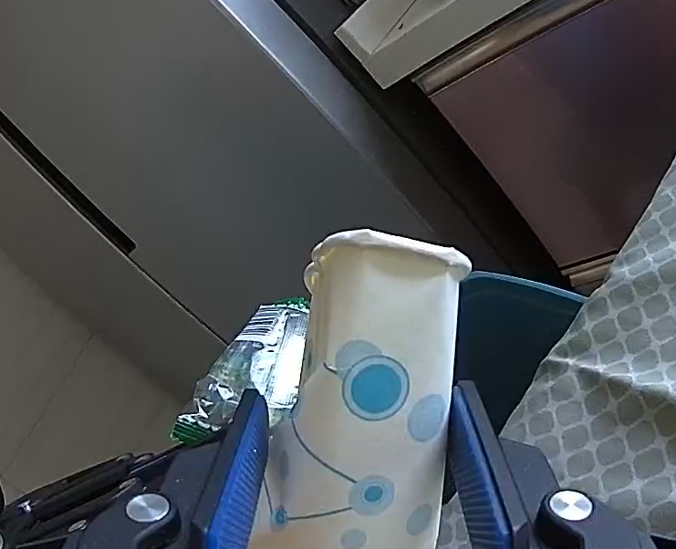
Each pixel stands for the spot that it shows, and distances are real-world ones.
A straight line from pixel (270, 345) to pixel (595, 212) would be 52.9 cm long.
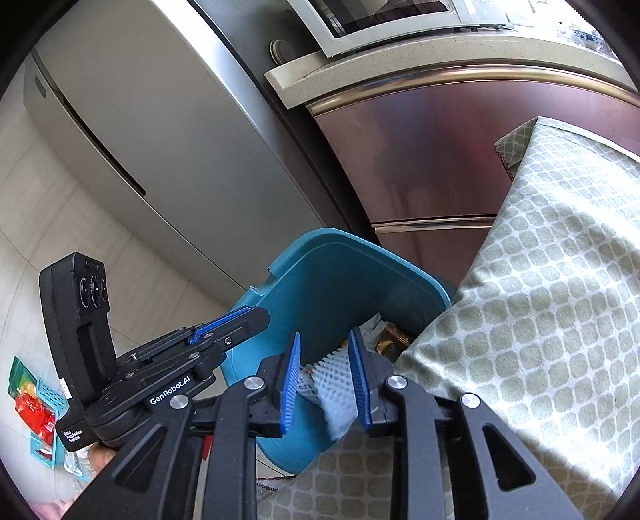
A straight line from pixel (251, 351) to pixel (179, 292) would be 109.5 cm long.
